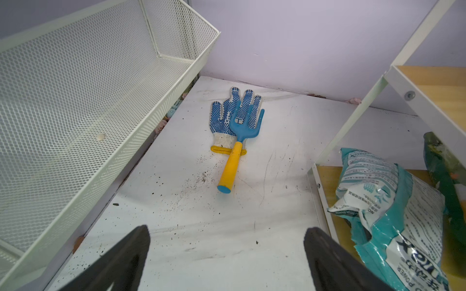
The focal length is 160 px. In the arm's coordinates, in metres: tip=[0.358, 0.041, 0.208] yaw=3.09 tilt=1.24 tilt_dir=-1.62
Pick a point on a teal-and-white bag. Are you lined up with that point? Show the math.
Teal-and-white bag: pixel (393, 201)
Going straight down, the gripper lands at: (228, 280)
Offset right in the image ≈ 0.173 m
Offset up in the image ≈ 0.048 m
Image right, in the arm's axes = (cos(yaw), sin(yaw)) = (cos(3.09), sin(3.09)) = (-0.999, 0.052)
Image up, in the arm's axes = (-sin(yaw), cos(yaw)) = (-0.052, -0.999)
Move = offset right × image right + offset up × image up = 0.173 × (-0.999, 0.052) + 0.048 × (-0.052, -0.999) = (-0.175, -0.039) m
Target = tip + move = (0.358, 0.041) + (-0.175, -0.039) = (0.183, 0.002) m
Length of the move = √((-0.175)² + (-0.039)²) = 0.179 m
Lined up (within 0.02 m)? 0.179 ≥ 0.02, so no
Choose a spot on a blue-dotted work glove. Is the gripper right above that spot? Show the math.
Blue-dotted work glove: pixel (222, 118)
Going straight down, the gripper lands at: (228, 280)
Offset right in the image ≈ -0.018 m
Offset up in the image ≈ 0.291 m
Image right, in the arm's axes = (cos(yaw), sin(yaw)) = (cos(3.09), sin(3.09)) = (-0.999, 0.052)
Image up, in the arm's axes = (-sin(yaw), cos(yaw)) = (-0.052, -0.999)
Move = offset right × image right + offset up × image up = -0.018 × (-0.999, 0.052) + 0.291 × (-0.052, -0.999) = (0.003, -0.292) m
Target = tip + move = (0.358, 0.041) + (0.003, -0.292) = (0.361, -0.251) m
Length of the move = √(0.003² + (-0.292)²) = 0.292 m
Lined up (within 0.02 m)? 0.292 ≥ 0.02, so no
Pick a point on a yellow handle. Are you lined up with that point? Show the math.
Yellow handle: pixel (233, 161)
Going straight down, the gripper lands at: (228, 280)
Offset right in the image ≈ 0.007 m
Offset up in the image ≈ 0.163 m
Image right, in the arm's axes = (cos(yaw), sin(yaw)) = (cos(3.09), sin(3.09)) = (-0.999, 0.052)
Image up, in the arm's axes = (-sin(yaw), cos(yaw)) = (-0.052, -0.999)
Move = offset right × image right + offset up × image up = 0.007 × (-0.999, 0.052) + 0.163 × (-0.052, -0.999) = (-0.015, -0.162) m
Target = tip + move = (0.358, 0.041) + (-0.015, -0.162) = (0.343, -0.121) m
Length of the move = √((-0.015)² + (-0.162)²) = 0.163 m
Lined up (within 0.02 m)? 0.163 ≥ 0.02, so no
